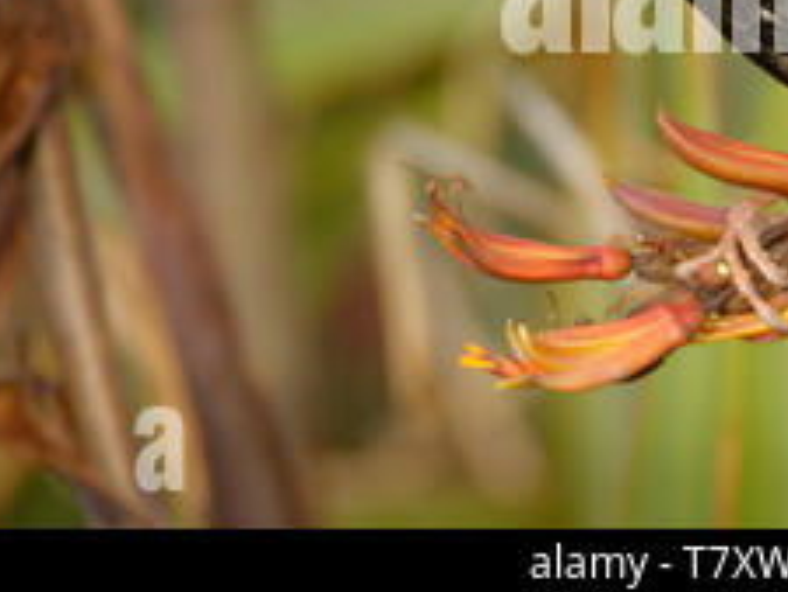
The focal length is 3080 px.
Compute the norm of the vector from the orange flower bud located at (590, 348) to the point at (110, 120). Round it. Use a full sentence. In the real scene, the orange flower bud located at (590, 348) and the point at (110, 120) are separated by 33 centimetres, point to point.
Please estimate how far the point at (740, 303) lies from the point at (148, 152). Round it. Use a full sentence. The point at (740, 303) and the point at (148, 152) are 34 centimetres apart.
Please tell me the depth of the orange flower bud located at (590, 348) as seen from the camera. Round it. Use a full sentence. The orange flower bud located at (590, 348) has a depth from the camera of 66 centimetres.
